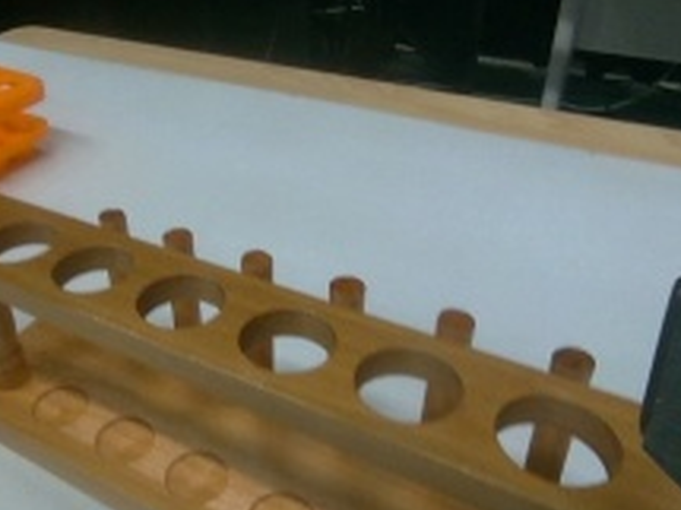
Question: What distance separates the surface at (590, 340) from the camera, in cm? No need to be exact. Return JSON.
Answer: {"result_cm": 29}

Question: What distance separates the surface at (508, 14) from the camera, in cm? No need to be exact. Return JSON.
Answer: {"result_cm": 202}

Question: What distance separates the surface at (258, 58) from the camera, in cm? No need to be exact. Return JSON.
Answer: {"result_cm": 164}

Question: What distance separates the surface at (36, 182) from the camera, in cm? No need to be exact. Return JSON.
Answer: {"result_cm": 39}

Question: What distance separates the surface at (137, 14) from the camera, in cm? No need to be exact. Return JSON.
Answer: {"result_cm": 160}

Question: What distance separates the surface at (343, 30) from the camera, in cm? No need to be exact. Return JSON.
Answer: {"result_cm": 192}

